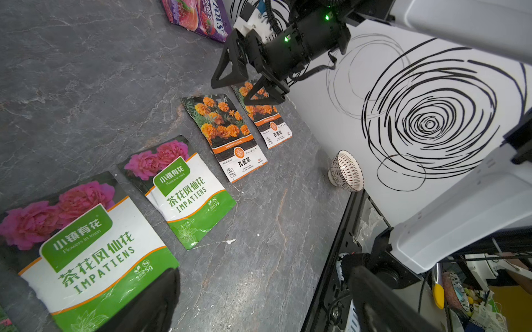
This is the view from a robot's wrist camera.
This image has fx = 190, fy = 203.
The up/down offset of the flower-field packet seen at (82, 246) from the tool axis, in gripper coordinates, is 71 mm down.
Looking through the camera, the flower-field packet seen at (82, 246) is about 198 mm away.
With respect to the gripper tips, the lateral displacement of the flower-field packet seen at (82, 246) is 194 mm to the left.
